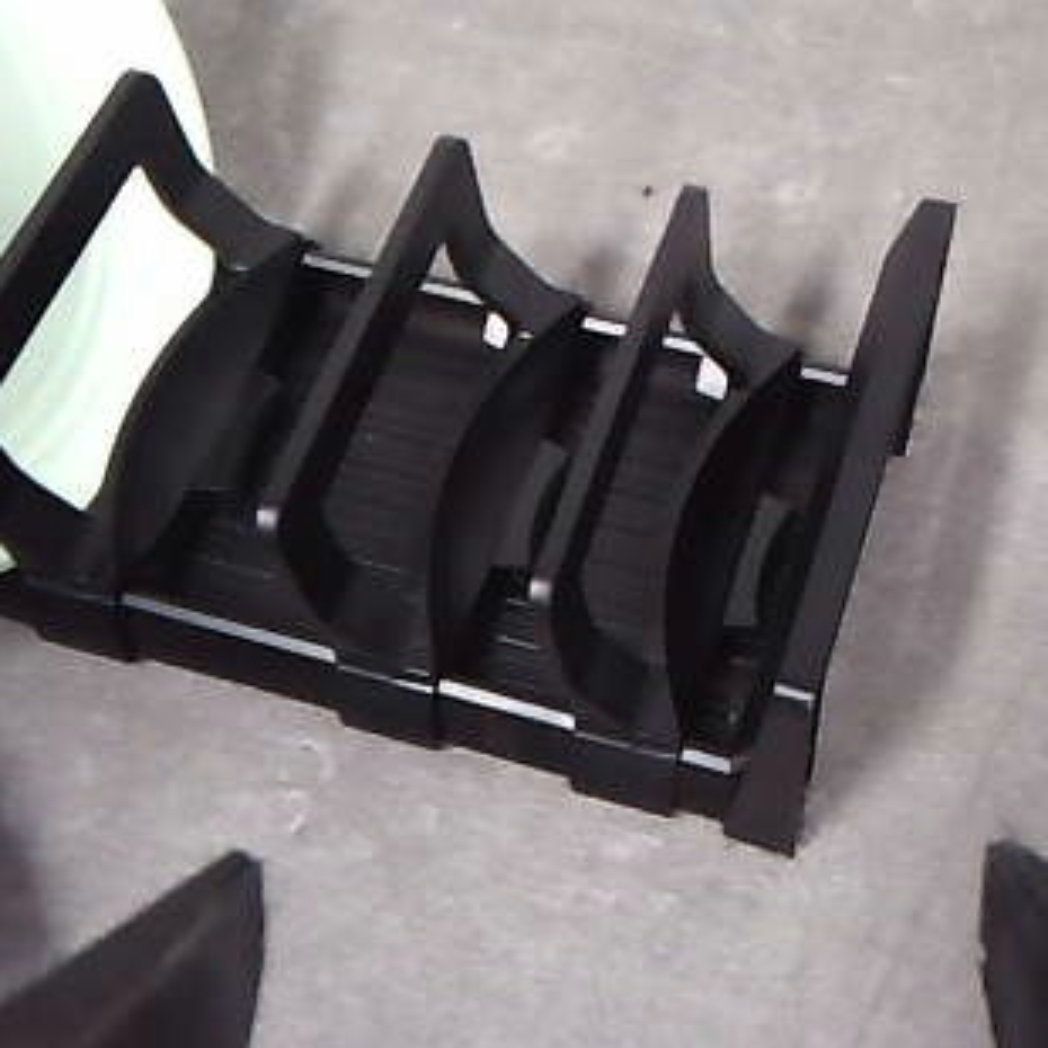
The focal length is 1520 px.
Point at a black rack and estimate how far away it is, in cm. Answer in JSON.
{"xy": [495, 518], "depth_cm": 35.4}
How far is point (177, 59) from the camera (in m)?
0.380
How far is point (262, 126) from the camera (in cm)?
43.9
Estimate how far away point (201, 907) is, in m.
0.109
